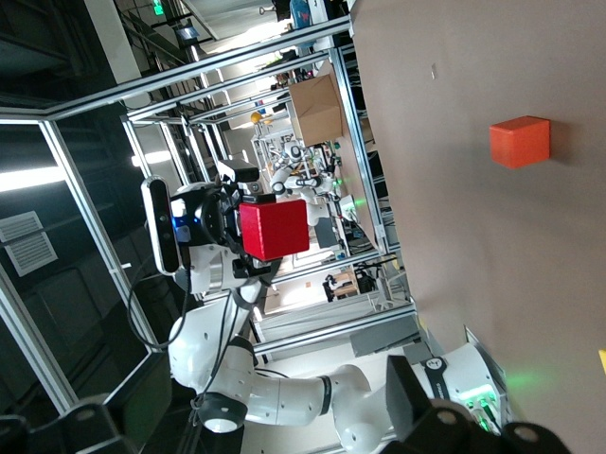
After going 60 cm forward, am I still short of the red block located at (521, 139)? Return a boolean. false
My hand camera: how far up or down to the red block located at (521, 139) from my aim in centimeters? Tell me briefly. 13.4 cm up.
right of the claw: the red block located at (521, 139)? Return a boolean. true
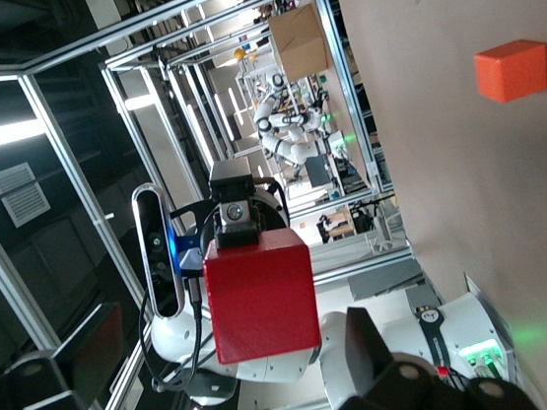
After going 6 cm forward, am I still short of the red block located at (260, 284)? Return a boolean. true
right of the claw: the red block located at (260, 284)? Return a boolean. true
